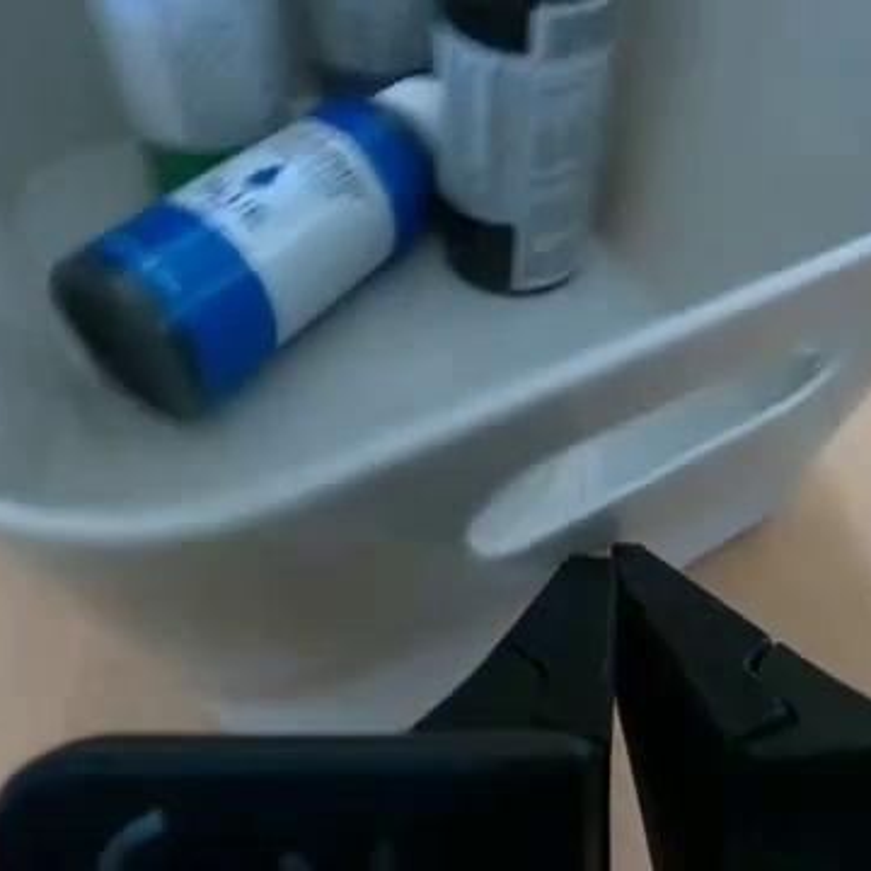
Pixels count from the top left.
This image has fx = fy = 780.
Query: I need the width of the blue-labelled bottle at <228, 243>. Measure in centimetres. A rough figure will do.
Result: 4
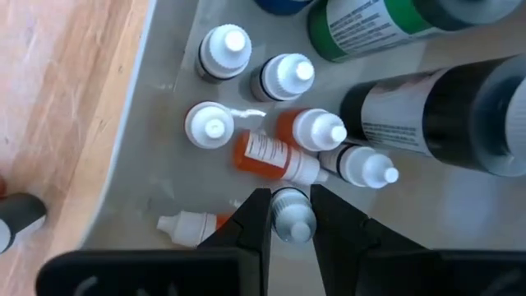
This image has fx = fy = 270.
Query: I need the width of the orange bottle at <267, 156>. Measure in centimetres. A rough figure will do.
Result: 2
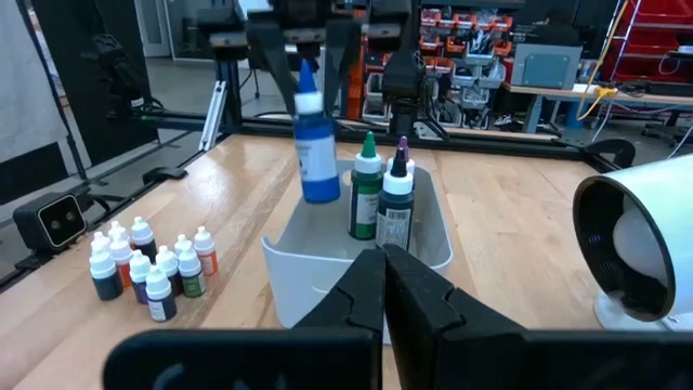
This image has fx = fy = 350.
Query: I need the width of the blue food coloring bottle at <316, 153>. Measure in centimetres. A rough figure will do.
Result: 3
